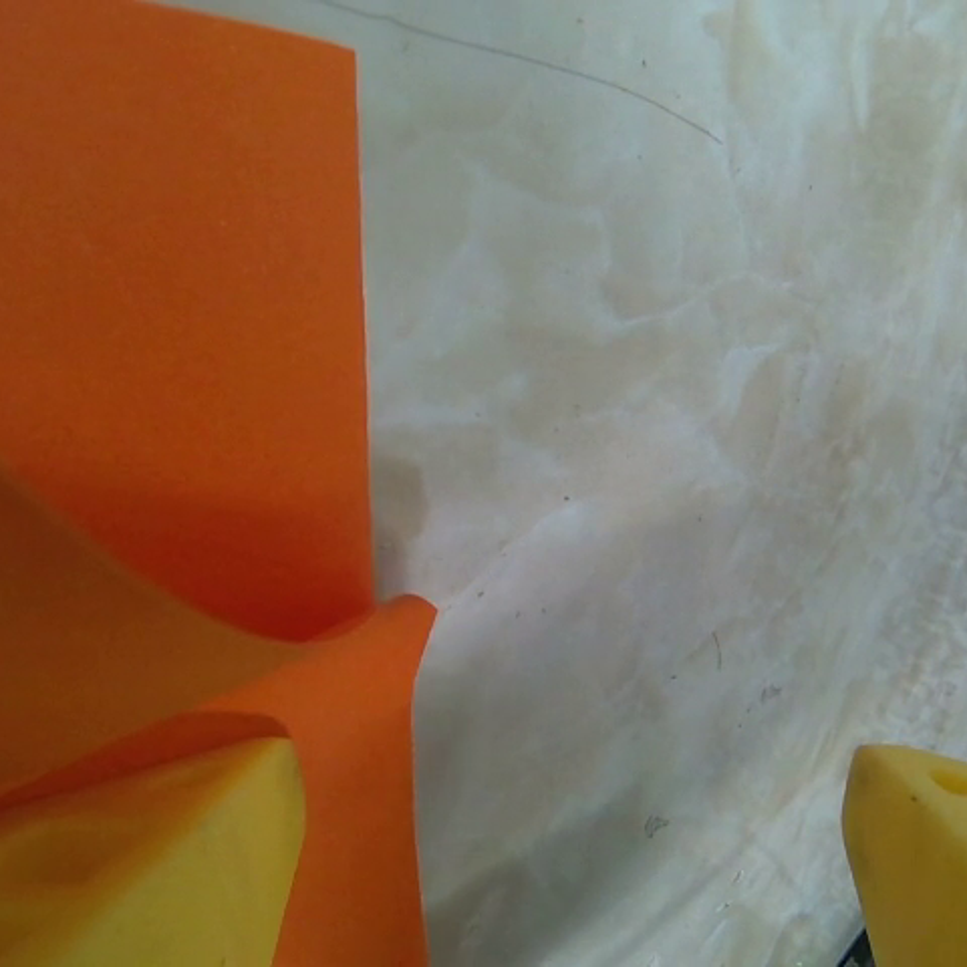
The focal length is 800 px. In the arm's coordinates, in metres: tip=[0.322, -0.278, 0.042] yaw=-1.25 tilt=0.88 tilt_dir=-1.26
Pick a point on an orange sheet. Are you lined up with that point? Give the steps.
Orange sheet: at (152, 484)
Spot straight below the gripper: (423, 683)
Gap right in the picture ~ -0.027 m
Gap up in the picture ~ 0.040 m
Picture right, in the arm's axes = (cos(yaw), sin(yaw)) = (cos(-1.25), sin(-1.25)) = (0.315, -0.949)
Picture up, in the arm's axes = (-sin(yaw), cos(yaw)) = (0.949, 0.315)
Move = gap right * picture right + gap up * picture up = -0.027 * (0.315, -0.949) + 0.040 * (0.949, 0.315) = (0.029, 0.038) m
Target = tip + move = (0.322, -0.278) + (0.029, 0.038) = (0.351, -0.240) m
Distance to move = sqrt(0.029**2 + 0.038**2) = 0.048 m
Lined up (within 0.02 m)? 0.048 >= 0.02, so no
